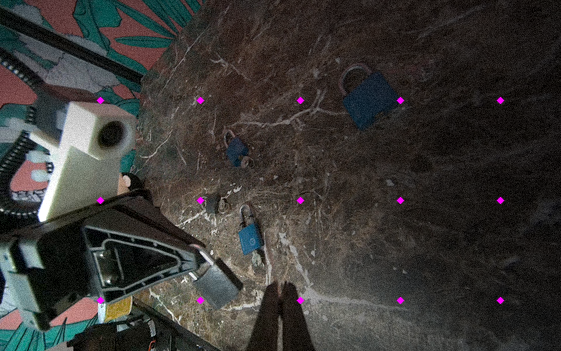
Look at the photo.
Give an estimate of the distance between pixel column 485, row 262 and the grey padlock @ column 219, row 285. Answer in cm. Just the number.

20.5

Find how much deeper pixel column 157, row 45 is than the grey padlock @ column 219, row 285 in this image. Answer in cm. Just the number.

50.7

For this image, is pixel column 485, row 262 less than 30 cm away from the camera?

yes

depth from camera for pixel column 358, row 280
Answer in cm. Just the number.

20.6

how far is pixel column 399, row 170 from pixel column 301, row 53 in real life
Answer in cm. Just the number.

20.8

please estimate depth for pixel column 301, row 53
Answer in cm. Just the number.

28.6

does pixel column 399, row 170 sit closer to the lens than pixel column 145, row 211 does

no

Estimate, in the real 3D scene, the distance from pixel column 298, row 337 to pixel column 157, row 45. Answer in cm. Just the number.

85.6

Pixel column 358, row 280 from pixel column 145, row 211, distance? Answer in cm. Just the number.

21.3

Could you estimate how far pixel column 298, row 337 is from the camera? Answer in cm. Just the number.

6.2

